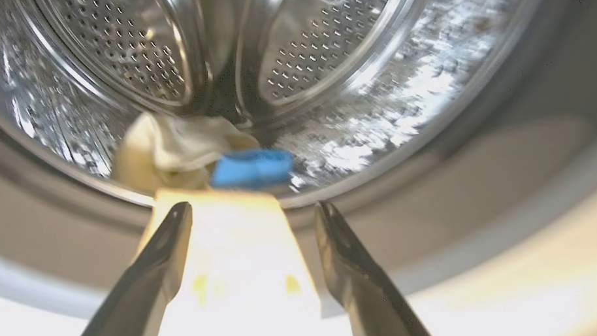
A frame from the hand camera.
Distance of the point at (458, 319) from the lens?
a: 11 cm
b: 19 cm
b
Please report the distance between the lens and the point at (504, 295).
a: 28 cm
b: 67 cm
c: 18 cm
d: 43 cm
c
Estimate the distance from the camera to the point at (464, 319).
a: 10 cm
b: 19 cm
b
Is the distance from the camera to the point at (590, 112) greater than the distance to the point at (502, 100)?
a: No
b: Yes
a
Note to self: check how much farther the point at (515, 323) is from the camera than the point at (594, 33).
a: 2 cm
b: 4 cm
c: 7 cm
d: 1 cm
c
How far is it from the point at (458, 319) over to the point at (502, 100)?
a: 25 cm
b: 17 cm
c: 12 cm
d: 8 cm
c
